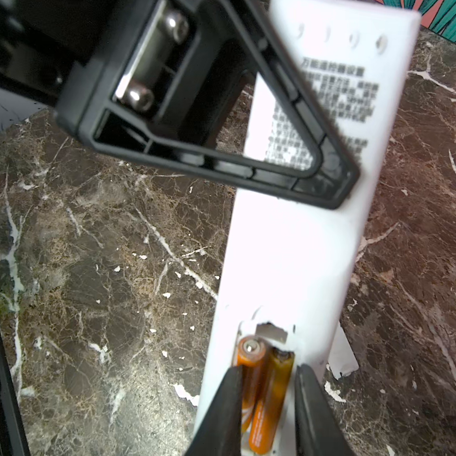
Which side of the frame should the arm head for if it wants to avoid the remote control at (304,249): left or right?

left

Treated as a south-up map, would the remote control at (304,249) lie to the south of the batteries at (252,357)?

yes

